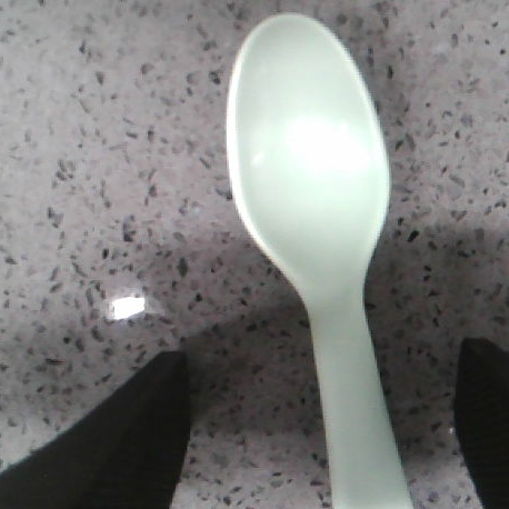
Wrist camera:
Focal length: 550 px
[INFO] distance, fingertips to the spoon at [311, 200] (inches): 1.6
